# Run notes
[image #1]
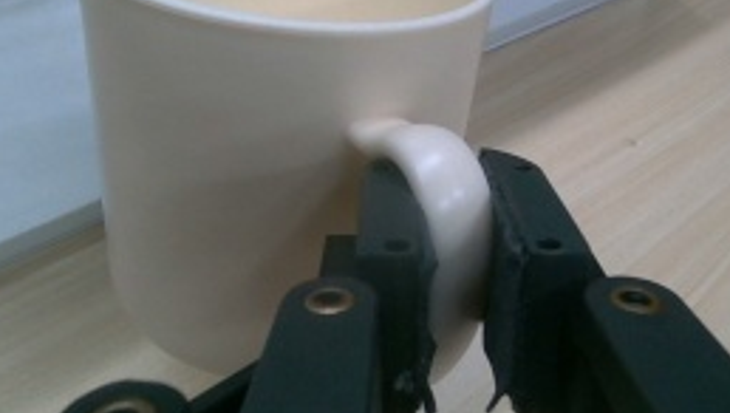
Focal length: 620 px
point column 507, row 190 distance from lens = 9.2cm.
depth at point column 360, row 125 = 10.4cm.
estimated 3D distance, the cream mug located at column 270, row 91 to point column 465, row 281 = 4.1cm.
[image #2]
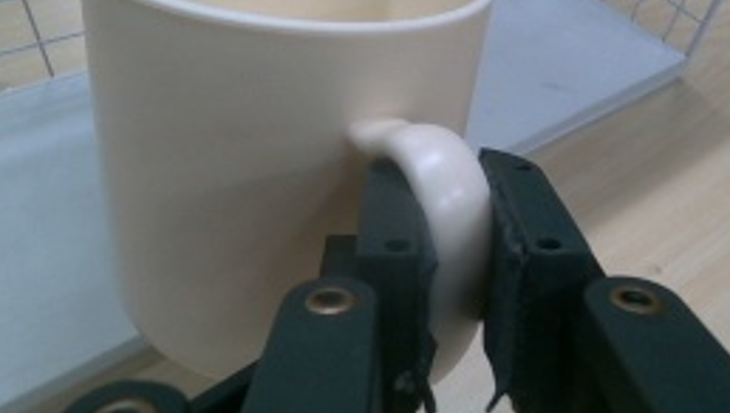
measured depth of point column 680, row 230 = 28.8cm.
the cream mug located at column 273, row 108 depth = 9.7cm.
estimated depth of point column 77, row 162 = 26.4cm.
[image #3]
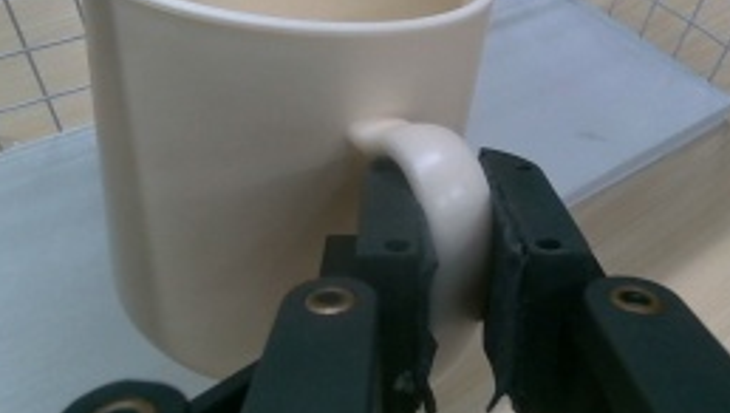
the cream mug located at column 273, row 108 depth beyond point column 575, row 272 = 2.0cm.
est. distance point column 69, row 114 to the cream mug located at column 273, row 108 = 25.9cm.
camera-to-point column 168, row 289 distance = 14.4cm.
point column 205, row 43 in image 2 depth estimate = 9.1cm.
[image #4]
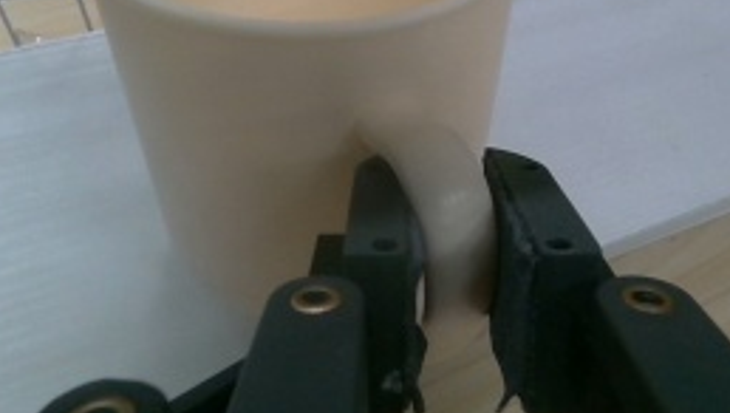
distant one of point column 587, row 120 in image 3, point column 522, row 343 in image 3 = Point column 587, row 120 in image 3.
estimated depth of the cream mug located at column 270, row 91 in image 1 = 9.5cm.
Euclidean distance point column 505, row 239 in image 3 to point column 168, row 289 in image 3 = 9.0cm.
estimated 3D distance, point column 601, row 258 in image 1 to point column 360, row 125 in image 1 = 16.8cm.
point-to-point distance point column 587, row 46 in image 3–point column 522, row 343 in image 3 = 31.8cm.
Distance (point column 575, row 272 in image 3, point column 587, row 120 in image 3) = 25.6cm.
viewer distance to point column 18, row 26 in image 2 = 34.7cm.
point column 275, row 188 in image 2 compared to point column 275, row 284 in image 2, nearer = Point column 275, row 188 in image 2.
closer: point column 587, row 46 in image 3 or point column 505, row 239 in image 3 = Point column 505, row 239 in image 3.
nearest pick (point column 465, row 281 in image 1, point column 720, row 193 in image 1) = Point column 465, row 281 in image 1.
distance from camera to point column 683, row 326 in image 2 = 6.6cm.
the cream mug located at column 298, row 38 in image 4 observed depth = 8.3cm.
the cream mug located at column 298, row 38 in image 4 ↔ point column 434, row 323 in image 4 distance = 4.6cm.
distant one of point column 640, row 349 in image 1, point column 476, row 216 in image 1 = Point column 476, row 216 in image 1.
